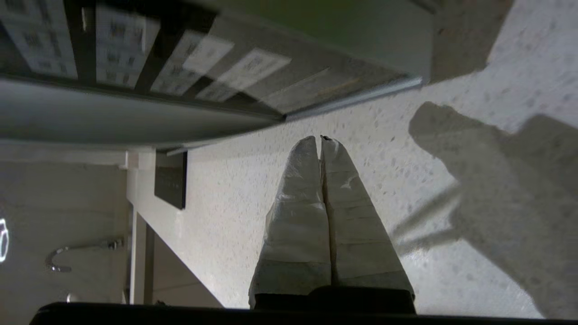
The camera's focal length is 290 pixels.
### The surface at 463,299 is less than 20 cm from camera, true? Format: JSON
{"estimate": true}

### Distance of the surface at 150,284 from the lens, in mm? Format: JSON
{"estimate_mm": 1174}

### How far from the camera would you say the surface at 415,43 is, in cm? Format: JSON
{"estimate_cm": 11.1}

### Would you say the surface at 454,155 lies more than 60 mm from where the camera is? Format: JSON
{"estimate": true}

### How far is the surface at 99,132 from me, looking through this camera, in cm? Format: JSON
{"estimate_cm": 14.4}

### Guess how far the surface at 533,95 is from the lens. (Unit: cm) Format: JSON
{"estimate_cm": 11.7}

